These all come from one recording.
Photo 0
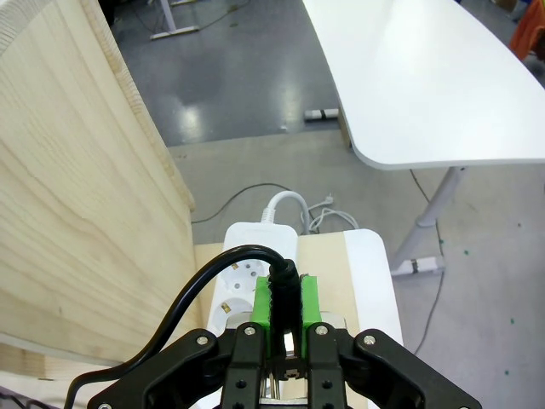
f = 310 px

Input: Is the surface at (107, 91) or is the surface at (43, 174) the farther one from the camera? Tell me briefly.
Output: It would be the surface at (107, 91).
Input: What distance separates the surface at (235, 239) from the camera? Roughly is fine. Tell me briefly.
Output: Somewhere near 279 millimeters.
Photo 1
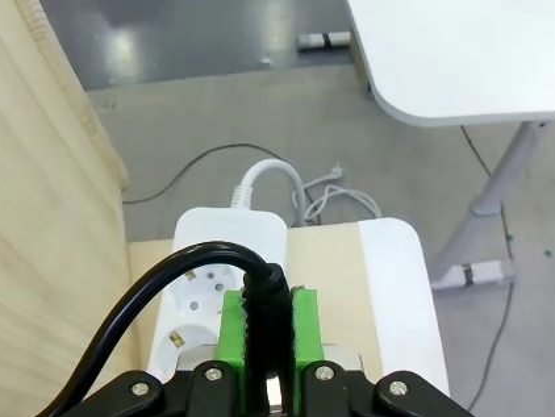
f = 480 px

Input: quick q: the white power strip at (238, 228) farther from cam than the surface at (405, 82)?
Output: No
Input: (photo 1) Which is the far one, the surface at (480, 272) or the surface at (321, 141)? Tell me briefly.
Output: The surface at (321, 141) is further away.
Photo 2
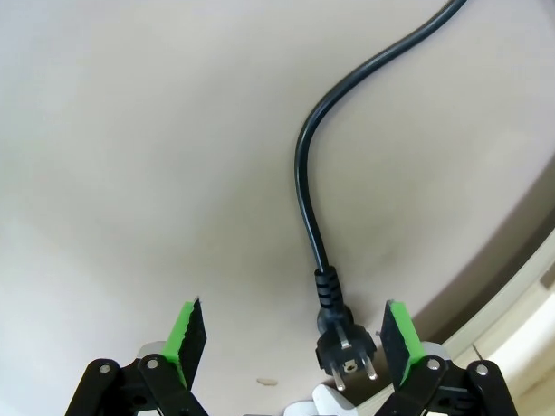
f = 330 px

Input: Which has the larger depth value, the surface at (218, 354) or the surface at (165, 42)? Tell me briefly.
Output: The surface at (218, 354) is the farther one.
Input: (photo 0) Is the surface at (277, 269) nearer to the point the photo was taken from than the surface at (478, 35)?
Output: Yes
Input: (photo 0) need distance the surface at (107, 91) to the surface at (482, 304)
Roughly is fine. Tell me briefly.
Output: Best guess: 1487 millimeters.
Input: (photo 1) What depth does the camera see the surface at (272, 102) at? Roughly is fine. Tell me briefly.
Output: About 1613 millimeters.
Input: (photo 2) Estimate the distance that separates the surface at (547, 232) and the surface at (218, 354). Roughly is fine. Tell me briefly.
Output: Roughly 256 millimeters in a straight line.
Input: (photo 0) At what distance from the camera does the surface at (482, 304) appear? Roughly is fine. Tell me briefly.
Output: Close to 1110 millimeters.
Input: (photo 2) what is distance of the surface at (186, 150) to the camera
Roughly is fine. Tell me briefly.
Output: 161 millimeters or so.
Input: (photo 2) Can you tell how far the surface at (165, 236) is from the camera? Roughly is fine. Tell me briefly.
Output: It's 180 millimeters away.
